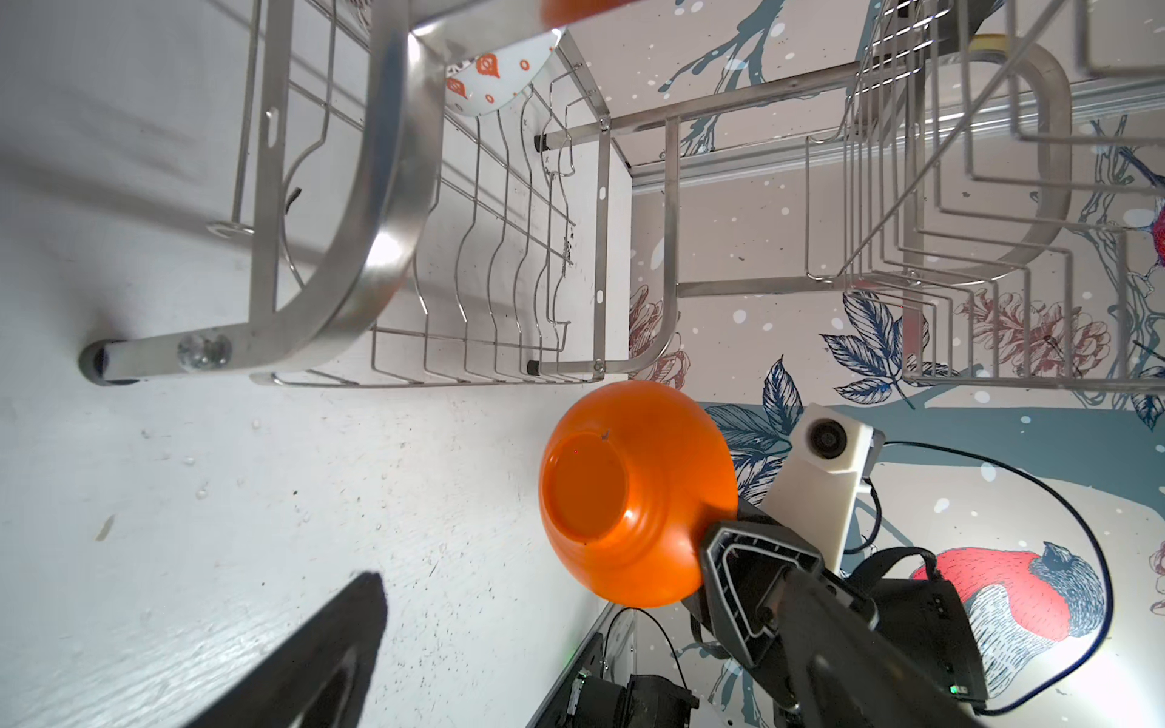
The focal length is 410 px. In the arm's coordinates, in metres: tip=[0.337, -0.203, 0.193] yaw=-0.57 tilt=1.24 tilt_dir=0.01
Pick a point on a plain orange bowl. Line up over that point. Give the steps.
Plain orange bowl: pixel (630, 498)
Going straight down, the gripper lands at: (153, 509)
Offset right in the image ≈ 0.085 m
Offset up in the image ≈ 0.000 m
Image right, in the arm's axes = (cos(yaw), sin(yaw)) = (cos(-0.57), sin(-0.57)) = (0.842, -0.540)
Image up, in the arm's axes = (-sin(yaw), cos(yaw)) = (0.540, 0.842)
Move = offset right × image right + offset up × image up = 0.085 × (0.842, -0.540) + 0.000 × (0.540, 0.842) = (0.072, -0.046) m
Target = tip + move = (0.337, -0.203) + (0.072, -0.046) = (0.409, -0.249) m
Distance to move = √(0.072² + (-0.046)²) = 0.085 m
Lined up before moving (within 0.02 m)? 0.085 ≥ 0.02, so no
